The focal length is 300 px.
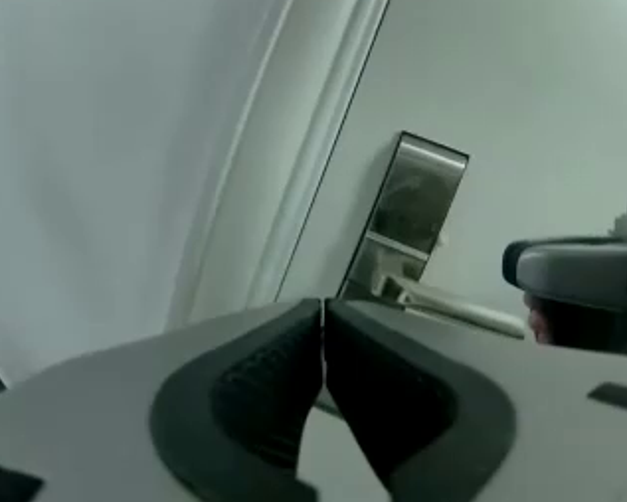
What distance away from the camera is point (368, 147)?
275 millimetres

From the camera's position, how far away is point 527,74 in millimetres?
217

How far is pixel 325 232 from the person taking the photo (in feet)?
1.015

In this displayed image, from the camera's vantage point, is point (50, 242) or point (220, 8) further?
point (50, 242)

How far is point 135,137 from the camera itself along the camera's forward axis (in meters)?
0.336

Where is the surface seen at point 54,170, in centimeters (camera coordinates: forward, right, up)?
(40.0, -43.9, 10.5)

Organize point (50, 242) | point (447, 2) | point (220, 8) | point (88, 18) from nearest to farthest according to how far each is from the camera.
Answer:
1. point (447, 2)
2. point (220, 8)
3. point (88, 18)
4. point (50, 242)

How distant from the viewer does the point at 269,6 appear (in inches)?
8.94

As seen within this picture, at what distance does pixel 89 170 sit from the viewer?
0.372 m

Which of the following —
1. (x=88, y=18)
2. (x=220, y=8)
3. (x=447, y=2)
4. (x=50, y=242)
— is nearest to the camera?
(x=447, y=2)

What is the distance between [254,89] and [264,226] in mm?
142

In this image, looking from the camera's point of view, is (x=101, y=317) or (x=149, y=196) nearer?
(x=149, y=196)

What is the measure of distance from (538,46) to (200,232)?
0.404m

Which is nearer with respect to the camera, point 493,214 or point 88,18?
point 493,214

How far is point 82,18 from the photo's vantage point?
31.9 centimetres

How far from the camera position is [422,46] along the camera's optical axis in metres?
0.234

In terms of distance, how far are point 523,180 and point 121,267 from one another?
19.52 inches

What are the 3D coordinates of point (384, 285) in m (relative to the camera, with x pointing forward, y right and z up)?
(0.250, 0.058, -0.030)

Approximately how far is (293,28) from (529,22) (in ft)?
0.807

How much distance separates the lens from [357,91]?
0.860 ft

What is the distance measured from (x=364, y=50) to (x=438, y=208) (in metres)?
0.174

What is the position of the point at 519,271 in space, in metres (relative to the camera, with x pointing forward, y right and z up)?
(0.142, 0.106, -0.016)

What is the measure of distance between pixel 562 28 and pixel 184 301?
0.519 m
